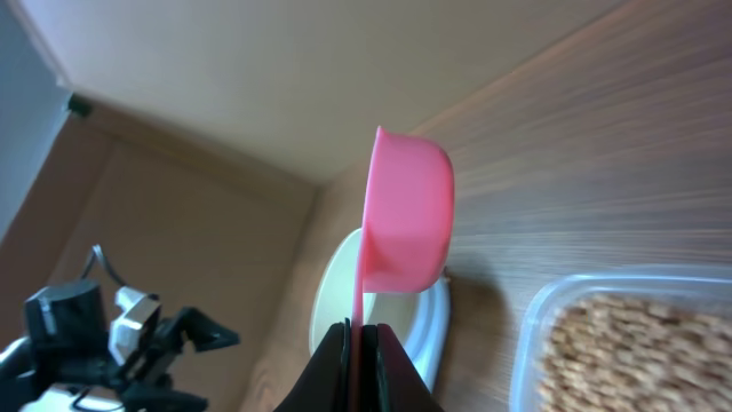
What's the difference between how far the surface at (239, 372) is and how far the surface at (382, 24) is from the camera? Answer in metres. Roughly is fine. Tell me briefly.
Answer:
0.63 m behind.
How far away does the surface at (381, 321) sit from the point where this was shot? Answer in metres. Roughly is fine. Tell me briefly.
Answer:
About 0.36 m from the camera.
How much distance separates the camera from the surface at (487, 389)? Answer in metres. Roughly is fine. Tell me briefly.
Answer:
0.33 m from the camera.
